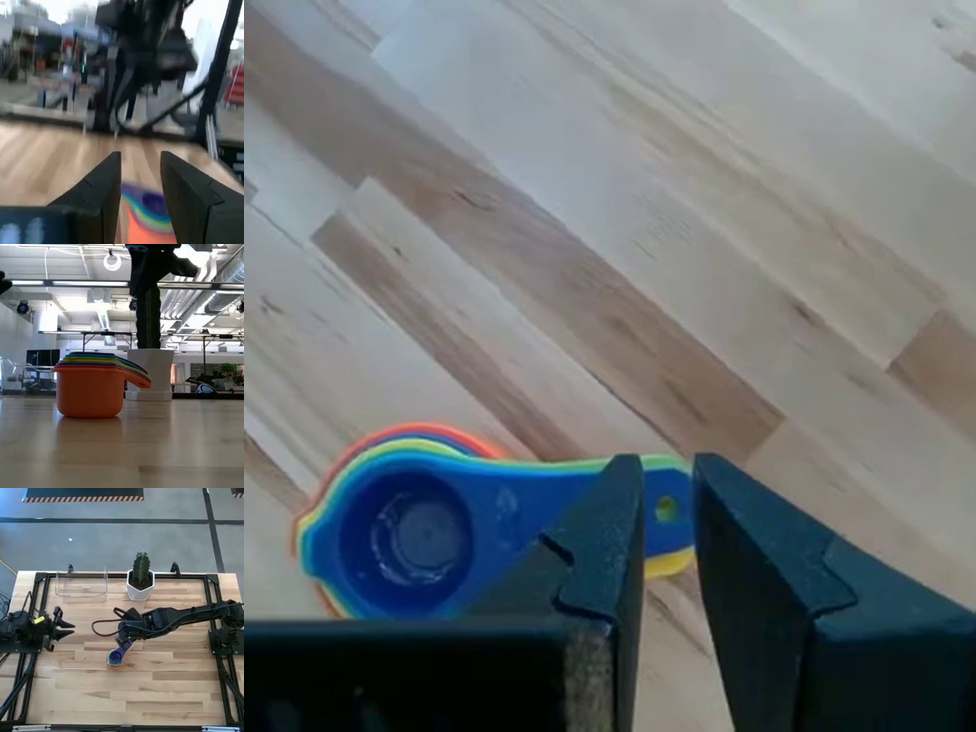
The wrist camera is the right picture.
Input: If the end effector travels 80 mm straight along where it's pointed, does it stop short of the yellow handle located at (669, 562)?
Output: yes
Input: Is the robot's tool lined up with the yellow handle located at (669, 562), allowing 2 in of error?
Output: no
